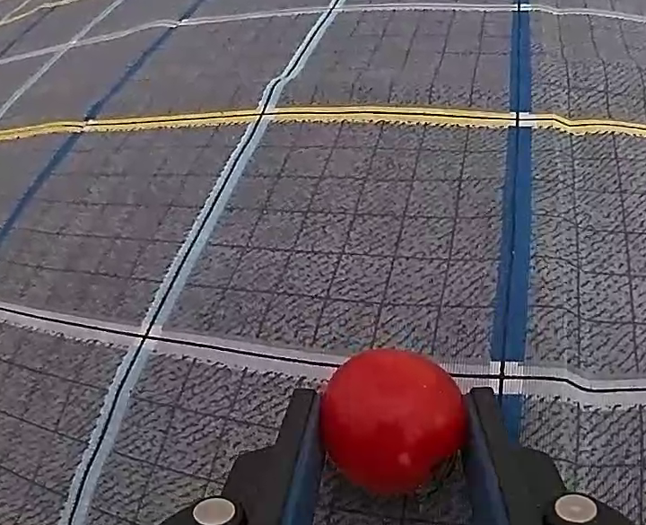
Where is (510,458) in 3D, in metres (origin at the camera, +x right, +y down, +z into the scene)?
(0.033, 0.035, 0.090)

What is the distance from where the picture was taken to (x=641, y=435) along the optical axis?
0.110 meters

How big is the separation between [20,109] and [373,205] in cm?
25.5

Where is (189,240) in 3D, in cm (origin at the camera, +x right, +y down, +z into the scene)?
(-4.6, -0.7, 18.6)

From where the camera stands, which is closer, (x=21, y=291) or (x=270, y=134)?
(x=21, y=291)

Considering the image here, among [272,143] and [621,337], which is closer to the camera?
[621,337]

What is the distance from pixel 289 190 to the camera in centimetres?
19.2

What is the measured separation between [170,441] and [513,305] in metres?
0.099

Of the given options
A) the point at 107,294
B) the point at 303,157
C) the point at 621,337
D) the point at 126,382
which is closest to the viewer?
the point at 621,337

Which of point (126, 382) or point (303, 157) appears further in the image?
point (303, 157)

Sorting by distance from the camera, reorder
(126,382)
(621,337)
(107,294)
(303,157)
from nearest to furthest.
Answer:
(621,337) < (126,382) < (107,294) < (303,157)

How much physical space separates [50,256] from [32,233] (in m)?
0.023

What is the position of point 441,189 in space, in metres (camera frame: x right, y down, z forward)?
(0.039, -0.024, 0.177)

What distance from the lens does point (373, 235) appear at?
170 mm

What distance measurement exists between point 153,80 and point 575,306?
9.39 inches

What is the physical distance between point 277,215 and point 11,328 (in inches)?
4.21

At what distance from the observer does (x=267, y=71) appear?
255 millimetres

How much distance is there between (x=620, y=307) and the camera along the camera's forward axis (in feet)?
0.439

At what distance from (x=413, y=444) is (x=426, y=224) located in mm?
83

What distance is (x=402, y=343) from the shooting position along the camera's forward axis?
142 mm

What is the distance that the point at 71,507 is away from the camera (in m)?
0.129

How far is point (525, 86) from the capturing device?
20.7cm

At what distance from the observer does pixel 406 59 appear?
0.779 feet
